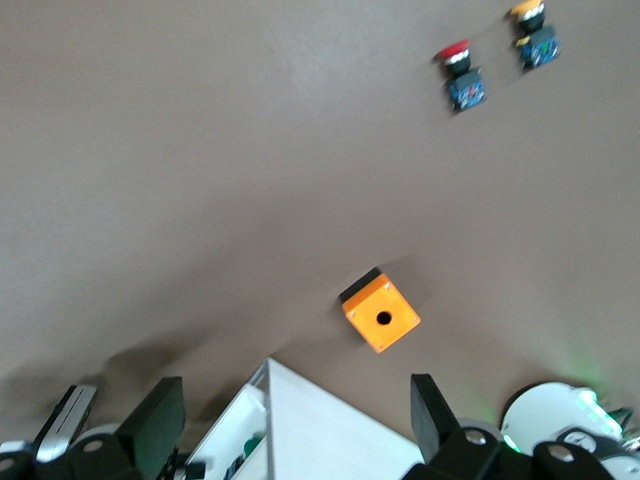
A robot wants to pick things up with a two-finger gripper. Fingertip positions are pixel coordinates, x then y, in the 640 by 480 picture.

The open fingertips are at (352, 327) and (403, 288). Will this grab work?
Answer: Yes

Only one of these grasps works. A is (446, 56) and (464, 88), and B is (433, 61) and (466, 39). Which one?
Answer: B

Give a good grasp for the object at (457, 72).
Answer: [[430, 82], [492, 78]]

